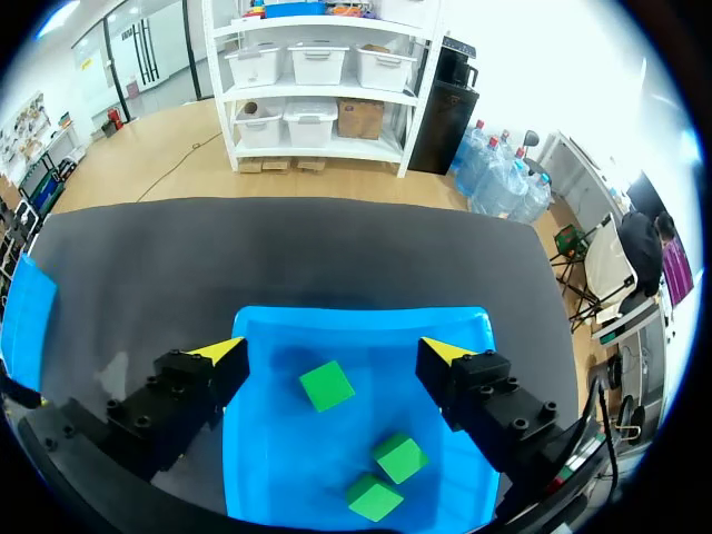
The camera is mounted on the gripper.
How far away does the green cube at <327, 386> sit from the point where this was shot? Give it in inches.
The green cube at <327, 386> sits about 5.6 in away.
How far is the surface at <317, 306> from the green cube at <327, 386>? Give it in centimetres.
About 8.4 cm, straight-line.
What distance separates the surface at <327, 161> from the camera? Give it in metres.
About 1.493 m.
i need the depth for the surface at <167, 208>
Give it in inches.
10.4 in.
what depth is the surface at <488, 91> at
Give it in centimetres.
About 111.7 cm.
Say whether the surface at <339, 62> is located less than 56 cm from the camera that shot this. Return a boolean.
false
